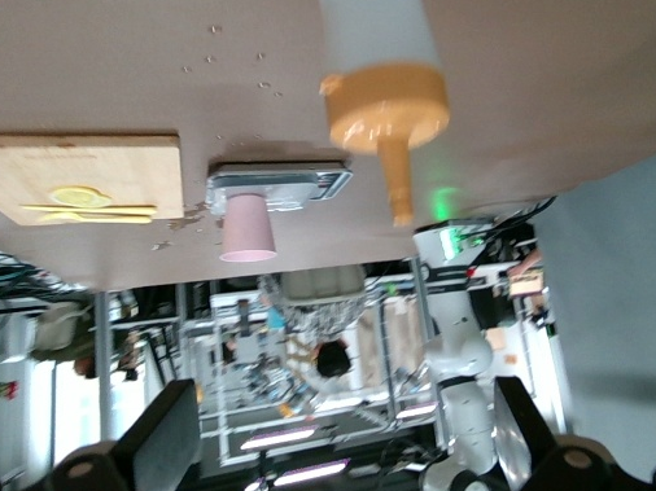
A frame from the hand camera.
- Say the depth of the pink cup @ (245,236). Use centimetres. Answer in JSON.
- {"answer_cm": 67.5}
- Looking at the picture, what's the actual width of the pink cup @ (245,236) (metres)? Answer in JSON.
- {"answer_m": 0.063}
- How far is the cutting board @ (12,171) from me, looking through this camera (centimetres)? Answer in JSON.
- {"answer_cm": 56.5}
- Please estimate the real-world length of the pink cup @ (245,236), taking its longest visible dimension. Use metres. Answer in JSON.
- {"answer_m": 0.092}
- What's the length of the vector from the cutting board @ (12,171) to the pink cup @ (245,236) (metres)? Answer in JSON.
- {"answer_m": 0.274}
